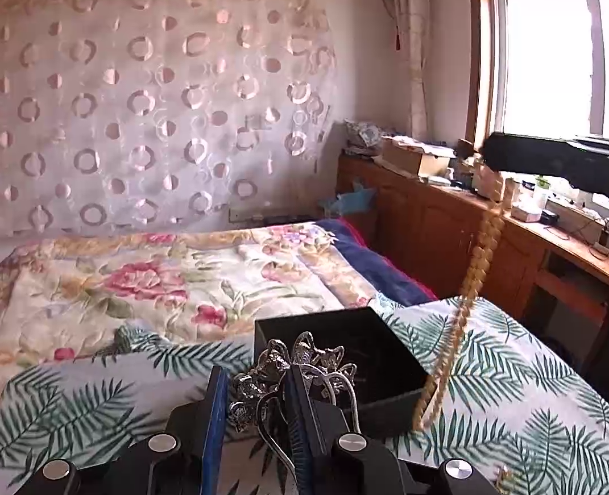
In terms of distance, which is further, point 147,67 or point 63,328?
point 147,67

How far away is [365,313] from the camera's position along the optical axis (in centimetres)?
36.3

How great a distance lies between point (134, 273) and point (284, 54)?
5.214 ft

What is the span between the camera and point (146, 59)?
1.584 meters

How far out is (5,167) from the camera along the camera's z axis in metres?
1.388

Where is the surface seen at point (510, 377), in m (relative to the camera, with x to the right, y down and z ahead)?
(0.260, 0.148, 0.356)

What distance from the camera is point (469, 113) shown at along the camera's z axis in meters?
1.814

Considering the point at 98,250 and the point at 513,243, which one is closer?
the point at 98,250

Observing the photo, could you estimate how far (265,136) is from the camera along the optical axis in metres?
2.059

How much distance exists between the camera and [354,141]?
7.383 feet

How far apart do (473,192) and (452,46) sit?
38.00 inches

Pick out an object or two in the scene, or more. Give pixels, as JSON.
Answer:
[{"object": "palm-leaf bedspread", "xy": [542, 442]}]

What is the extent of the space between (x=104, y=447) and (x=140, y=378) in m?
0.090

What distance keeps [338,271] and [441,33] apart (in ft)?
5.837

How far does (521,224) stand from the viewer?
1.258 m

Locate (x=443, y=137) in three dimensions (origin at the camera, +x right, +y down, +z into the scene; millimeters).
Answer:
(889, -706, 2028)

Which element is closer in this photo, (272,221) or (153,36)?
(153,36)

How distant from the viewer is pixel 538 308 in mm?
1272
